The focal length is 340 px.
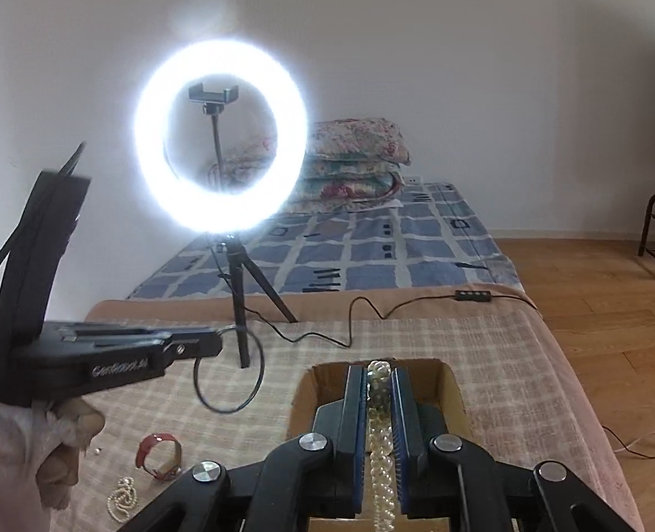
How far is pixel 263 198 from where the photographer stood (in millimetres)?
450

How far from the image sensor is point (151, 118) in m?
0.416

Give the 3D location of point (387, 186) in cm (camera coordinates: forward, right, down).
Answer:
(119.0, 20.8, -28.3)

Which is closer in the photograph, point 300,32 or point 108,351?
point 108,351

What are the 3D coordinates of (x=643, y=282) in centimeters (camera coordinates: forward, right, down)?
(106.2, 141.5, 5.2)

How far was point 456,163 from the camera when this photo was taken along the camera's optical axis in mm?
1538

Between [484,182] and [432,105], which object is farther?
[484,182]

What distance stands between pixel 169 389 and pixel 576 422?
1.879 ft

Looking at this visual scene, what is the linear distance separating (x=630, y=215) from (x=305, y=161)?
5.991ft

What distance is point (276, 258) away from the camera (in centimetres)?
91.7

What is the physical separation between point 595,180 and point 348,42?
1.455 m

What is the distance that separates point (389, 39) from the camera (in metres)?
1.330

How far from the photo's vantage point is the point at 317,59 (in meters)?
1.429

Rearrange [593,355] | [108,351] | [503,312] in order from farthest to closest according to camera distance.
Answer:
[593,355], [503,312], [108,351]

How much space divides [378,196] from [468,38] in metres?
0.938

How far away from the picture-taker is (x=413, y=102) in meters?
1.449

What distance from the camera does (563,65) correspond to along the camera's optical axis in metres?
1.177

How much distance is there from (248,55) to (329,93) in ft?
4.178

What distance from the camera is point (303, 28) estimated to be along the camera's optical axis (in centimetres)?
136.6

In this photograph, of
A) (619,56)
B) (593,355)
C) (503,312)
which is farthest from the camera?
(619,56)

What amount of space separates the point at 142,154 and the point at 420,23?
1.440 meters

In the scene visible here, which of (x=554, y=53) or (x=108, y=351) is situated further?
(x=554, y=53)

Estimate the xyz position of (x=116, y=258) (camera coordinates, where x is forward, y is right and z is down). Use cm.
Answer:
(82.7, -58.9, -2.8)
